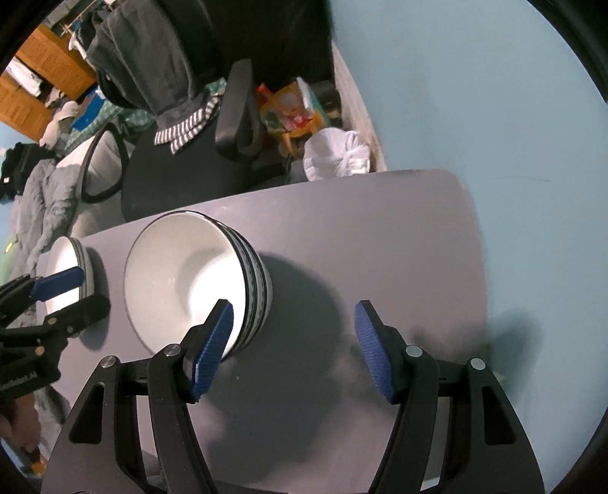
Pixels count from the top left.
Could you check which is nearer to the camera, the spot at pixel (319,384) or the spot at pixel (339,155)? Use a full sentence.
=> Of the spot at pixel (319,384) and the spot at pixel (339,155), nearest the camera position is the spot at pixel (319,384).
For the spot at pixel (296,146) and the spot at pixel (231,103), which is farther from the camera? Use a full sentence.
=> Of the spot at pixel (296,146) and the spot at pixel (231,103), the more remote from the camera is the spot at pixel (296,146).
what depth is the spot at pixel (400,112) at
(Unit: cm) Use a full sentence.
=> The distance between the lens and the spot at pixel (400,112) is 32.6 cm.
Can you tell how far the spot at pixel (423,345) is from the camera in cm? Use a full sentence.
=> Along the camera's viewing axis, the spot at pixel (423,345) is 18.4 cm out.
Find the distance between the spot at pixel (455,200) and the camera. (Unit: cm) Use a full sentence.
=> Along the camera's viewing axis, the spot at pixel (455,200) is 20.0 cm out.
